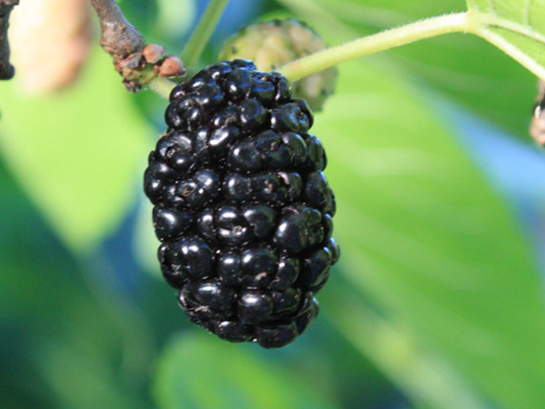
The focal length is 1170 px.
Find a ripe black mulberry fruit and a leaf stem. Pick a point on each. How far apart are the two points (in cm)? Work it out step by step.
Ripe black mulberry fruit: at (241, 204), depth: about 9.6 cm
Leaf stem: at (379, 43), depth: about 10.0 cm
Offset across the image: about 1.8 cm
Depth offset = 10.0 - 9.6 = 0.4 cm
Distance = sqrt(offset across the image^2 + depth offset^2) = sqrt(1.8^2 + 0.4^2) = 1.8 cm
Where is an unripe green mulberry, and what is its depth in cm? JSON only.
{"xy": [281, 52], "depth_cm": 11.2}
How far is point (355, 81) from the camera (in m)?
0.165
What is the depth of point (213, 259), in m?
0.097
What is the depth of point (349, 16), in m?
0.163
